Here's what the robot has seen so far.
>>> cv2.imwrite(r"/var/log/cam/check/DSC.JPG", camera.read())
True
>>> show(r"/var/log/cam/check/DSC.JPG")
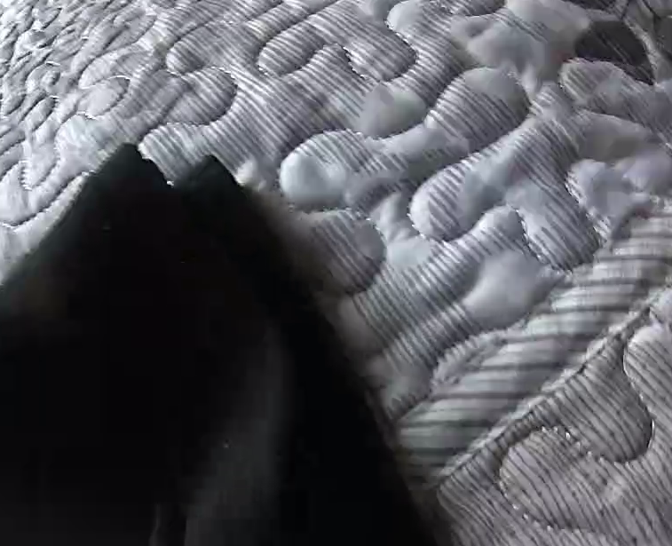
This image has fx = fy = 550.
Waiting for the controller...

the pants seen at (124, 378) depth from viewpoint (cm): 12.1
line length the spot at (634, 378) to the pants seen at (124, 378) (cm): 11.5
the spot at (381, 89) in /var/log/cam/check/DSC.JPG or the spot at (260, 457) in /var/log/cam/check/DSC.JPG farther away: spot at (381, 89) in /var/log/cam/check/DSC.JPG
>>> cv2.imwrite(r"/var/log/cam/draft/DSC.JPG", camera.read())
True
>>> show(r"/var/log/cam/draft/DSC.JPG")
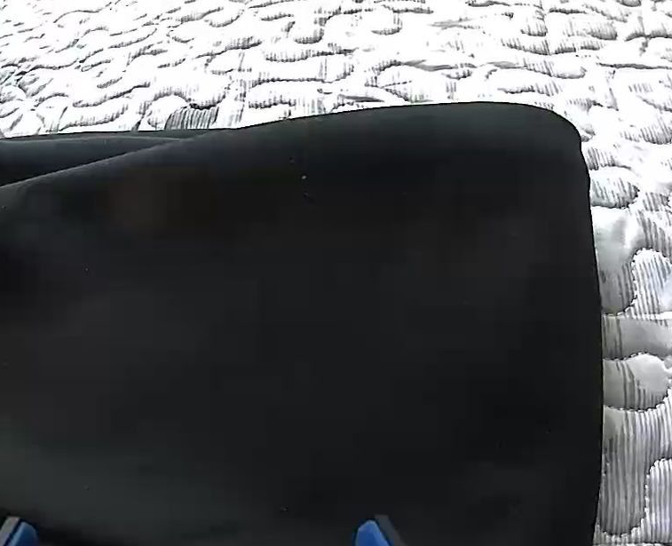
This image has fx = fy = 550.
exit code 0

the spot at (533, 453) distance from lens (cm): 12.1
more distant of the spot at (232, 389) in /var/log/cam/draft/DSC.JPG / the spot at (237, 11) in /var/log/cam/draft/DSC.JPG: spot at (237, 11) in /var/log/cam/draft/DSC.JPG
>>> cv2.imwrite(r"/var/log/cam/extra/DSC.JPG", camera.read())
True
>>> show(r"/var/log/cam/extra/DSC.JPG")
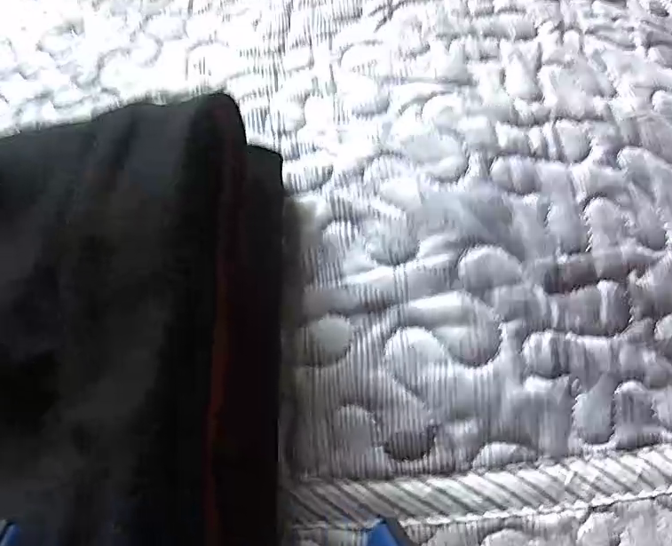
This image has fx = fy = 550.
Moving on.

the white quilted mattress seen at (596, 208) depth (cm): 19.0
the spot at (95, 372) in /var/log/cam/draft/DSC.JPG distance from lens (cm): 14.5
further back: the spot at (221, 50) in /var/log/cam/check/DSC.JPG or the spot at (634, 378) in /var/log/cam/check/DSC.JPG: spot at (221, 50) in /var/log/cam/check/DSC.JPG
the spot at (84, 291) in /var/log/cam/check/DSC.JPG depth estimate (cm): 12.4
